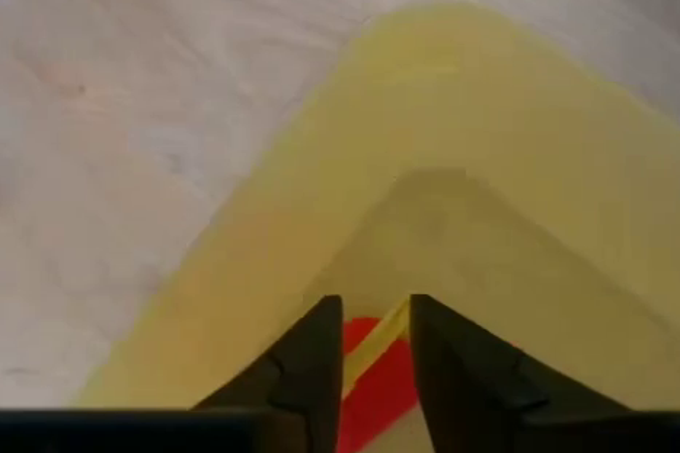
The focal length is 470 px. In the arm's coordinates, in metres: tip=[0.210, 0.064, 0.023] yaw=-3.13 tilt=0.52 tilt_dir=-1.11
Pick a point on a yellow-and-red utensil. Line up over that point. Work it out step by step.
Yellow-and-red utensil: pixel (361, 380)
Spot straight below the gripper: (392, 303)
Gap right in the picture ≈ -0.006 m
Gap up in the picture ≈ -0.021 m
Picture right, in the arm's axes = (cos(yaw), sin(yaw)) = (cos(-3.13), sin(-3.13)) = (-1.000, -0.012)
Picture up, in the arm's axes = (-sin(yaw), cos(yaw)) = (0.012, -1.000)
Move = gap right × picture right + gap up × picture up = -0.006 × (-1.000, -0.012) + (-0.021) × (0.012, -1.000) = (0.006, 0.021) m
Target = tip + move = (0.210, 0.064) + (0.006, 0.021) = (0.216, 0.085) m
Distance to move = √(0.006² + 0.021²) = 0.022 m
Lined up already (within 0.02 m)? 0.022 ≥ 0.02, so no
